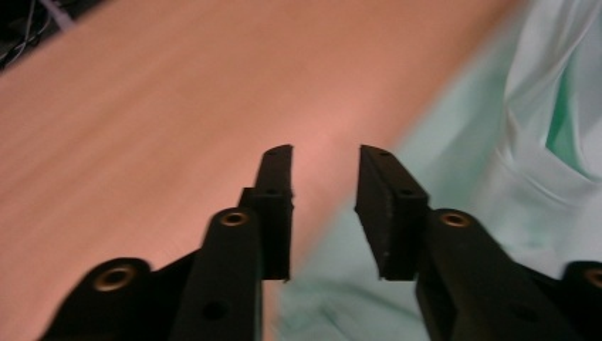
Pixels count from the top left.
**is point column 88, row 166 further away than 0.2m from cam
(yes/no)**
yes

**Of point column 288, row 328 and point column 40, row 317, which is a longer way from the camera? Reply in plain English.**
point column 40, row 317

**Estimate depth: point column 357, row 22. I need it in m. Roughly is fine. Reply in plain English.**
Depth: 0.26m.

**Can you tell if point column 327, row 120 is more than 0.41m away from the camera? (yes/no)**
no

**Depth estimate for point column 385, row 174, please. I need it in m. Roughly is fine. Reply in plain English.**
Close to 0.09m.

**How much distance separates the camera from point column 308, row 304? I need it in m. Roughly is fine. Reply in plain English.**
Roughly 0.17m from the viewpoint.

